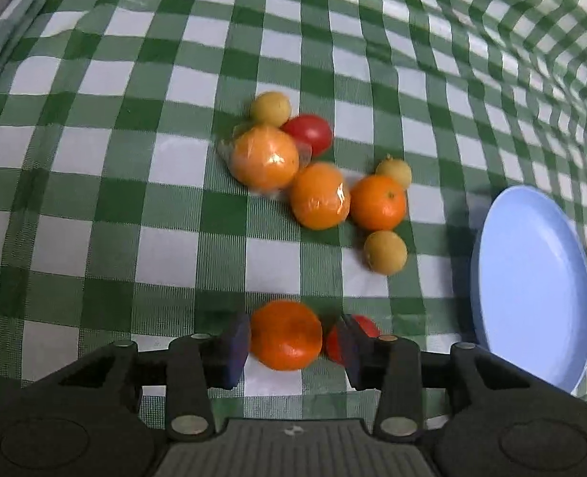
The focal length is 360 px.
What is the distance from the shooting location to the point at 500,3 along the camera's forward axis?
0.362 meters

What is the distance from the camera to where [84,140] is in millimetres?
184

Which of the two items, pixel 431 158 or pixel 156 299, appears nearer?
pixel 156 299

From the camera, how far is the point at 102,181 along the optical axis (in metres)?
0.182

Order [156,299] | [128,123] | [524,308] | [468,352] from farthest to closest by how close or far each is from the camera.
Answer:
1. [524,308]
2. [128,123]
3. [156,299]
4. [468,352]

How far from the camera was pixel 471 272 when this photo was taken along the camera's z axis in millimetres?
232

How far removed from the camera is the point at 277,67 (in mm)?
248

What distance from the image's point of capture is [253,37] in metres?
0.249

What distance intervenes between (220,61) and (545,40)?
1.761 ft

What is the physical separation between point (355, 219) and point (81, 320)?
0.575 feet

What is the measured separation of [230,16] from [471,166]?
24.7 centimetres

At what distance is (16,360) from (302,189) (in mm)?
189

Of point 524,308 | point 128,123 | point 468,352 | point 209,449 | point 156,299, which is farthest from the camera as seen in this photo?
point 524,308

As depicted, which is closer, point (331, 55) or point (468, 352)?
point (468, 352)

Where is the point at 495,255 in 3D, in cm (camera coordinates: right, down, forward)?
(16.9, 1.4, 26.3)

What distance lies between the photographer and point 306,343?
0.164 m

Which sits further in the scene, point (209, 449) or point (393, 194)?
point (393, 194)

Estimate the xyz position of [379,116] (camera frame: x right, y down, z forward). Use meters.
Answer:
(0.069, -0.099, 0.269)

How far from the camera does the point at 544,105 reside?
380 millimetres

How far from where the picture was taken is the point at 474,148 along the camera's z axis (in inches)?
11.71

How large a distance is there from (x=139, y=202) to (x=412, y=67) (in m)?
0.274

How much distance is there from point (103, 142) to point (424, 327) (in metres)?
0.240

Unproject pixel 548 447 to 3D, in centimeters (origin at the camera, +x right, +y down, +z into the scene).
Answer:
(4.7, 3.9, 4.4)
